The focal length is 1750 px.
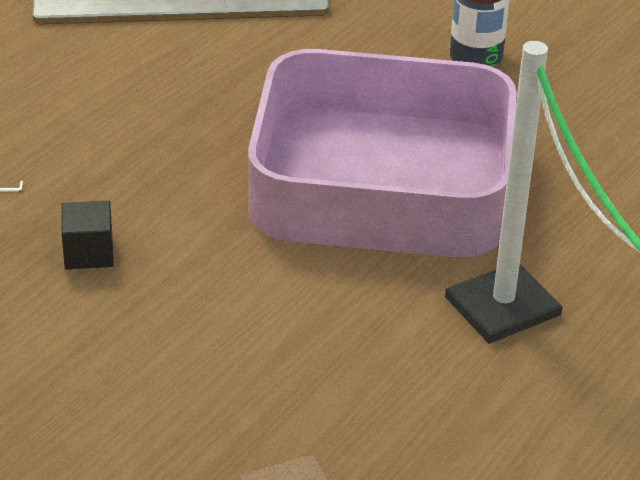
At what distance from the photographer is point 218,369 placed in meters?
1.593

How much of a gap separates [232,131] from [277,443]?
0.454 metres

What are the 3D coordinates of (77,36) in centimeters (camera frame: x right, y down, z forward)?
(-27.7, -23.2, 199.8)

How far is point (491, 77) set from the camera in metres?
1.839

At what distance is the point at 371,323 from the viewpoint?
164.5 centimetres

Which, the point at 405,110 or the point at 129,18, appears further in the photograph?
the point at 129,18

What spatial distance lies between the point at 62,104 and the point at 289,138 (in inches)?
9.96

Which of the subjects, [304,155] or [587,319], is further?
[304,155]

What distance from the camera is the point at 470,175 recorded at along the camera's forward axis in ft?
5.957

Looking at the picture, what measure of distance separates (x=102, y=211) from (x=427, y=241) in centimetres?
31.7

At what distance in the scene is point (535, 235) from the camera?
174.9 cm

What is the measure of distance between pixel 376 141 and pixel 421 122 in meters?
0.061

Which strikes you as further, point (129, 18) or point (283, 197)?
point (129, 18)

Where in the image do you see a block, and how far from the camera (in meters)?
(87, 234), 1.665 meters

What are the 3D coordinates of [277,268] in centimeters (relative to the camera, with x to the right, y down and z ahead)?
(-4.1, 2.8, 170.1)

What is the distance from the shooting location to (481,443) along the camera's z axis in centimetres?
153.2

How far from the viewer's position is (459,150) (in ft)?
6.062

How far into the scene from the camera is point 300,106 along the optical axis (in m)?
1.895
